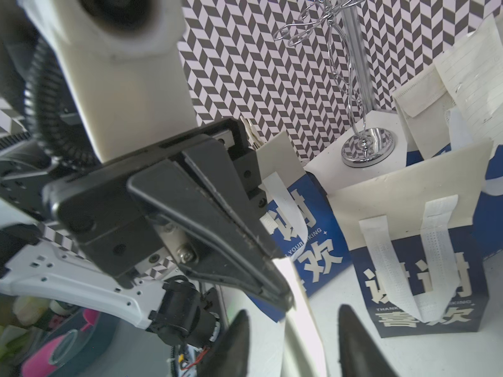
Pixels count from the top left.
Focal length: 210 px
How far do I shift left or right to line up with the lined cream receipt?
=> 22.3 centimetres right to line up with the lined cream receipt.
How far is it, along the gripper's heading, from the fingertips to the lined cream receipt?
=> Roughly 20.4 centimetres.
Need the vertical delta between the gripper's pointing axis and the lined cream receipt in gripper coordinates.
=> The lined cream receipt is 8.9 centimetres up.
